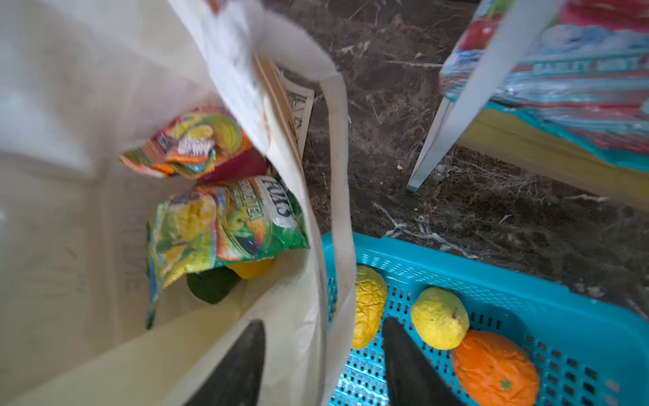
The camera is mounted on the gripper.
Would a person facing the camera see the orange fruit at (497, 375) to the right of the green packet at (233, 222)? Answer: No.
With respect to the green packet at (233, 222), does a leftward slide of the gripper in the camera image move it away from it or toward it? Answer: Toward it.
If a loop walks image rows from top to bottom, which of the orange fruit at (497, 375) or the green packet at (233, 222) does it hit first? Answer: The green packet.
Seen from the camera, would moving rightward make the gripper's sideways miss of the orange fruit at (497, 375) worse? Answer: No.
